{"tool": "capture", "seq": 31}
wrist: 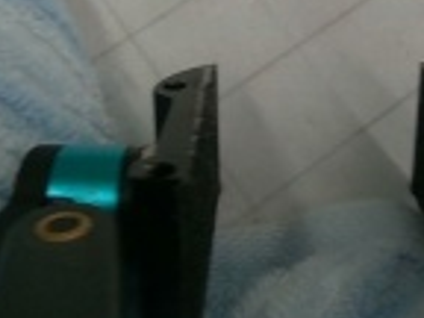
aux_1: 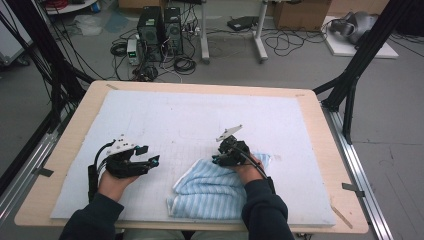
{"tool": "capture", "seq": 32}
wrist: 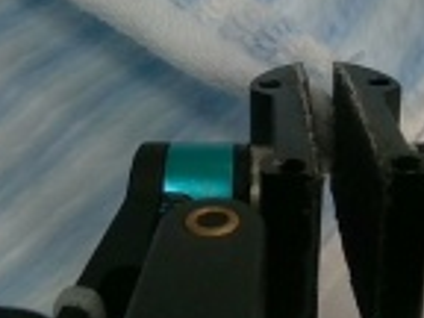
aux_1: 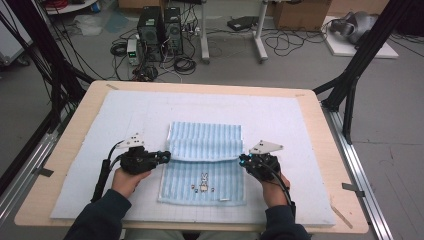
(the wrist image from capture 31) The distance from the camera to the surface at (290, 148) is 11.2 cm.
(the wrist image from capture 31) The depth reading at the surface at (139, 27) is 11.9 cm.
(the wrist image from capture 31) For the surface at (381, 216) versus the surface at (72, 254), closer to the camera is the surface at (72, 254).
